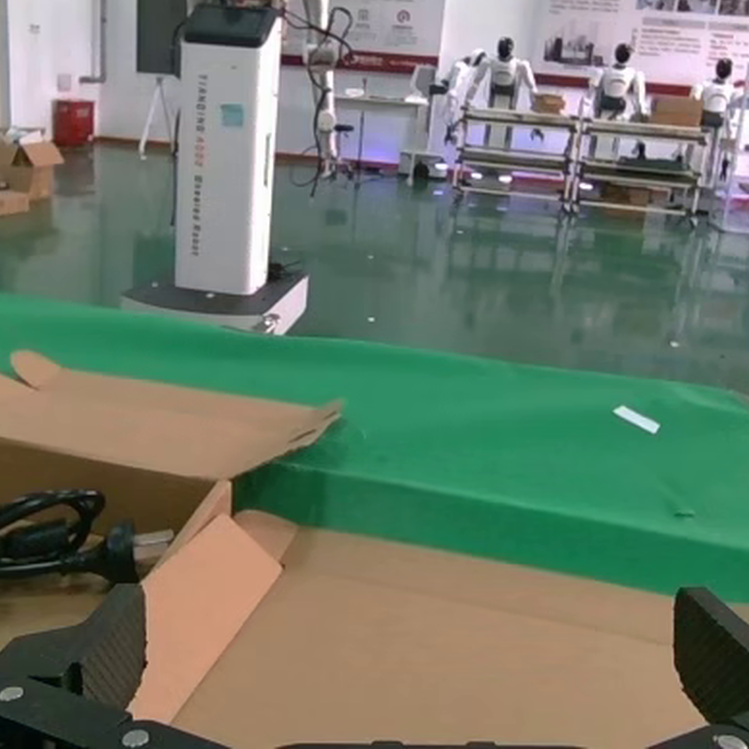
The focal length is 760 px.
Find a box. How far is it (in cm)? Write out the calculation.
Location: (671, 112)
Opposite edges: (652, 108), (702, 113)
Size in the image = √((702 - 652)² + (113 - 108)²) = 50 px
Real size ≈ 35.5 cm
Depth = focal length × real size / size in the image = 760 × 35.5 / 50 = 539.6 cm
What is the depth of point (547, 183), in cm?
614.0
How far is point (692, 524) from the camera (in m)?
0.498
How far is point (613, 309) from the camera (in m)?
3.726
